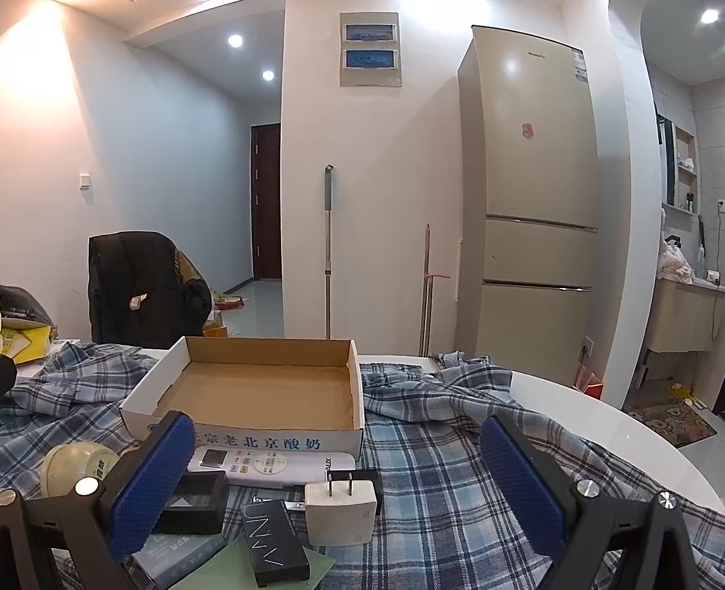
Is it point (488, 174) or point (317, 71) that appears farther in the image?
point (317, 71)

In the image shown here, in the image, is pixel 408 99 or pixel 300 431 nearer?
pixel 300 431

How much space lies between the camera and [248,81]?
121.23 inches

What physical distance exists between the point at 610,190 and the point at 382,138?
1.188 meters

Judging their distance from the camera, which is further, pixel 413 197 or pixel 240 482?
pixel 413 197

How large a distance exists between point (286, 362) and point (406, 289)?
4.435 ft

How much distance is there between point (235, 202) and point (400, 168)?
2.881 meters

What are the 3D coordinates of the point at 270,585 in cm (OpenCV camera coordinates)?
(-5.1, 17.5, 14.3)

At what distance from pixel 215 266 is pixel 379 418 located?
11.536ft

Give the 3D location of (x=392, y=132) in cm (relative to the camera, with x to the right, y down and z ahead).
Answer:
(16.6, -83.0, 158.8)

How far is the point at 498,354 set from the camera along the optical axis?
51.33 inches

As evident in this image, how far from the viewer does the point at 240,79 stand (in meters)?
2.961

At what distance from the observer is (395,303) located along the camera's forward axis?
5.808 ft

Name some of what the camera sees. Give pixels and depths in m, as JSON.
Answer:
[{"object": "white wall plug adapter", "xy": [340, 514], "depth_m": 0.180}, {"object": "white remote control", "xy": [270, 467], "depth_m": 0.246}]

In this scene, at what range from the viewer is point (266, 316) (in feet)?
9.885

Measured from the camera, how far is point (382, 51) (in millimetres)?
1469

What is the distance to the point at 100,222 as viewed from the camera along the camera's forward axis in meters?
1.684

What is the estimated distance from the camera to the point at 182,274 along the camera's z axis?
1.432 meters
